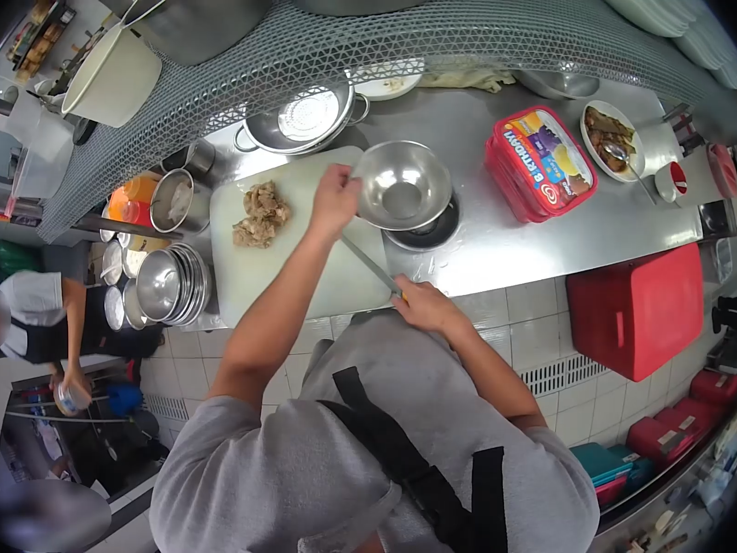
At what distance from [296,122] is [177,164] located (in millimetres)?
379

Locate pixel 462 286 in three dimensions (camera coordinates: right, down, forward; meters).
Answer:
(0.189, 0.021, 0.552)

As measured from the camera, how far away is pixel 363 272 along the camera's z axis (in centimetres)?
56.4

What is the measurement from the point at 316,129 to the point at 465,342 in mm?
504

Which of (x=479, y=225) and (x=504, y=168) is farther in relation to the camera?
(x=479, y=225)

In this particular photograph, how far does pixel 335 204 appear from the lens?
0.375 metres

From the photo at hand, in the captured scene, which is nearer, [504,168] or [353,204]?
[353,204]

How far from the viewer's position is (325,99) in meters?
0.530

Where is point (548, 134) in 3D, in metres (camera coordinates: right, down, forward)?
(0.338, -0.262, 0.403)

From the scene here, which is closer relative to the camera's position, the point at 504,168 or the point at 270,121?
the point at 504,168

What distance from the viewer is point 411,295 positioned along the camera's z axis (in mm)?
452

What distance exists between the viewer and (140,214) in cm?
54.8

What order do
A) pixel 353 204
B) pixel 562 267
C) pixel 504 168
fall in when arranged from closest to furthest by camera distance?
1. pixel 353 204
2. pixel 504 168
3. pixel 562 267

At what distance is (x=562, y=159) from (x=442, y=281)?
34.4 cm

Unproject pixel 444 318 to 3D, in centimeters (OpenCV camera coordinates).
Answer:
(11.2, 6.2, 41.0)

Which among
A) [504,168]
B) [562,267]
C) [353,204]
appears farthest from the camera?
[562,267]

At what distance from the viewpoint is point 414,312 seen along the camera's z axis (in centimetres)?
43.9

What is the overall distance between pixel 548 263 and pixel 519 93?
446 millimetres

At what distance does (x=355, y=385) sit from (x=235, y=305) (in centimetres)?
44.3

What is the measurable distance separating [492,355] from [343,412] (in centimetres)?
26.9

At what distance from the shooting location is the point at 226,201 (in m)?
0.597

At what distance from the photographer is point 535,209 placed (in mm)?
432

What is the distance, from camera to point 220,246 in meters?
0.585
